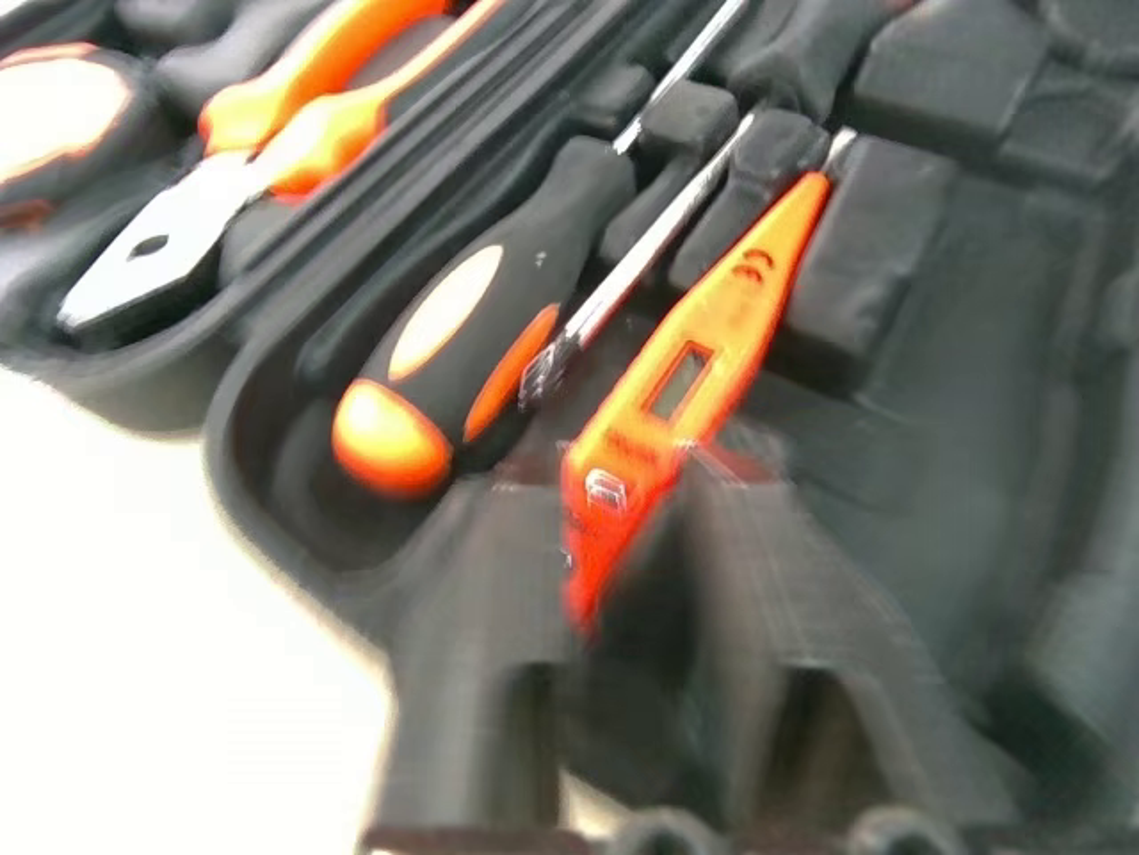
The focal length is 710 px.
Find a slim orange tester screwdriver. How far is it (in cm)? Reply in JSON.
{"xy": [686, 382], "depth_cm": 11.7}
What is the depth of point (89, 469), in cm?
14.2
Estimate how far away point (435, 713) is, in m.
0.06
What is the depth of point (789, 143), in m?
0.14
